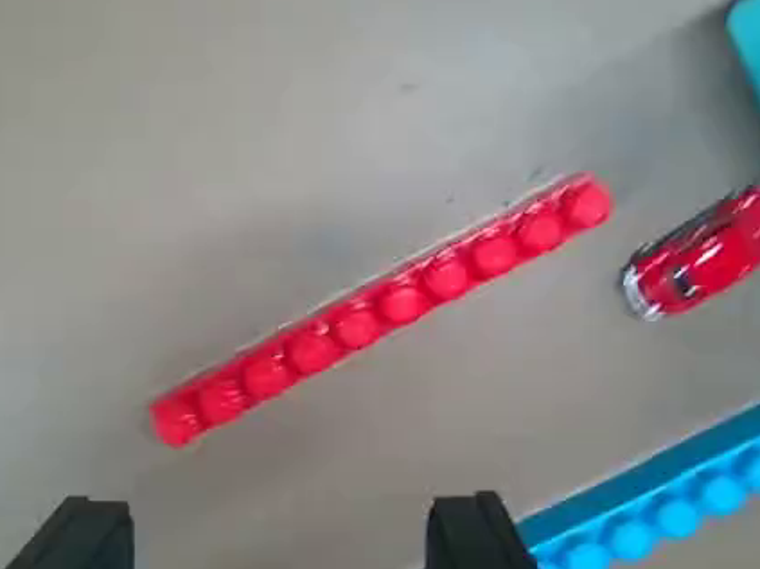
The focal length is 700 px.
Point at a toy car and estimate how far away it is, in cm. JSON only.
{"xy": [708, 252], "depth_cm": 42.6}
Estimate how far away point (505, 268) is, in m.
0.411
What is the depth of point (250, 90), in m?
0.445
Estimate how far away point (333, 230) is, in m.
0.457
